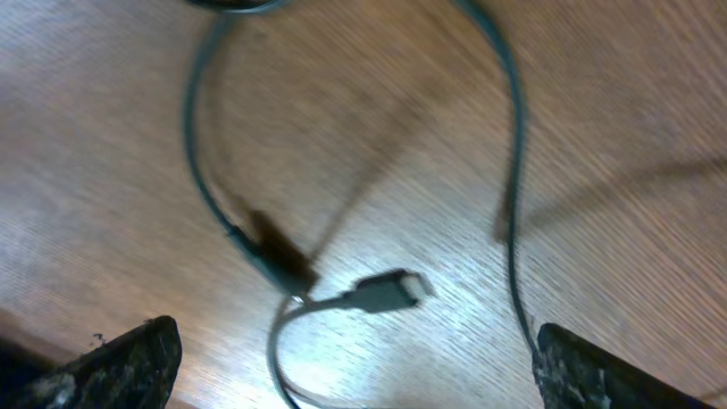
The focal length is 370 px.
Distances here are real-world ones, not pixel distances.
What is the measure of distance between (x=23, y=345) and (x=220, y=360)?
10.5cm

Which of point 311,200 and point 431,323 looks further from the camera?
point 431,323

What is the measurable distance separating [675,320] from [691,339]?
0.02 m

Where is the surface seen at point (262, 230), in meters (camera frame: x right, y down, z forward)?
(-0.041, 0.011, 0.154)

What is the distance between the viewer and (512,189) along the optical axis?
141mm

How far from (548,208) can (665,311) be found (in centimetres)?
8.4

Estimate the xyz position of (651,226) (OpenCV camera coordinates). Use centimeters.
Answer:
(11.7, 0.9, 14.7)

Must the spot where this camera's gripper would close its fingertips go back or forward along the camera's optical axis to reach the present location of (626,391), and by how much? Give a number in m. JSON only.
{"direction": "back", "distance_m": 0.031}

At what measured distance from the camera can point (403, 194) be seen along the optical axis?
144 mm

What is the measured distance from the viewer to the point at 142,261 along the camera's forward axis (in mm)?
164

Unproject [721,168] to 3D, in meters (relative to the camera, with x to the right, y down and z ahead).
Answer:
(0.133, -0.013, 0.135)

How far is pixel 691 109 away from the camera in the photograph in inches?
4.94

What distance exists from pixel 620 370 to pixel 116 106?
0.16m

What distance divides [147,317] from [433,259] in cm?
14.2

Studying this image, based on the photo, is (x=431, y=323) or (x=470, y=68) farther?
(x=431, y=323)

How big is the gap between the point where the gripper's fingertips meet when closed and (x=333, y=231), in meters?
0.06

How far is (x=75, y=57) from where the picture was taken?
125 mm

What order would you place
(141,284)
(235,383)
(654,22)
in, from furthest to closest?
1. (235,383)
2. (141,284)
3. (654,22)

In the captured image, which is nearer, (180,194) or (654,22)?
(654,22)

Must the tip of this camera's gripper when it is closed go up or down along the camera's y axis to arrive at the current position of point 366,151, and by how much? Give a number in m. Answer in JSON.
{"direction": "up", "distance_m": 0.054}

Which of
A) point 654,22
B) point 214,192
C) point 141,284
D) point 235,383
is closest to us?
point 654,22

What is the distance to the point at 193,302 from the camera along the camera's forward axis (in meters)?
0.17

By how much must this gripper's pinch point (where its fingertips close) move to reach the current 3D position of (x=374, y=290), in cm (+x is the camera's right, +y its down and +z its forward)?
(0.7, 0.4, 7.1)

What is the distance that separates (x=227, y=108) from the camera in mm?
131

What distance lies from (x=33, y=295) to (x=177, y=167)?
110 mm

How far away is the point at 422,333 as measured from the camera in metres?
0.18

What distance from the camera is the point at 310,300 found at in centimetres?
17.1
